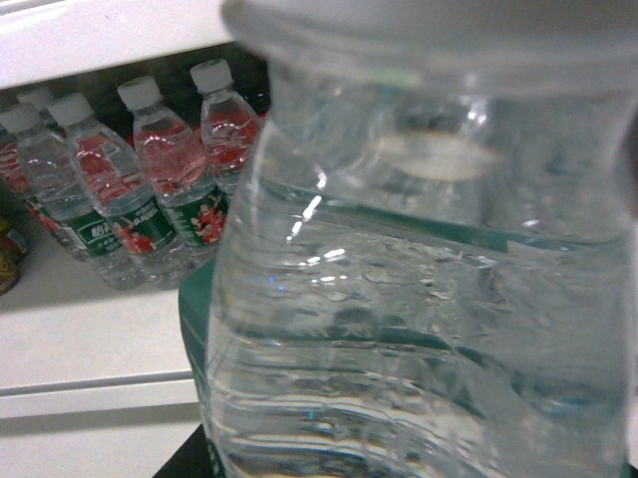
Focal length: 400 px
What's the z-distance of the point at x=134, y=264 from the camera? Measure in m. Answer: 0.467 metres
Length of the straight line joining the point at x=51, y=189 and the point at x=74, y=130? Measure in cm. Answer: 7.8 centimetres
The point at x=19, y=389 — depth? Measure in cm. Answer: 40.9 centimetres
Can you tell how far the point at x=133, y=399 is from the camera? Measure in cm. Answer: 39.1 centimetres
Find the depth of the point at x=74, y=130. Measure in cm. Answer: 35.6 centimetres
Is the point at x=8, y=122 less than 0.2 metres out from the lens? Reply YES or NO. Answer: NO
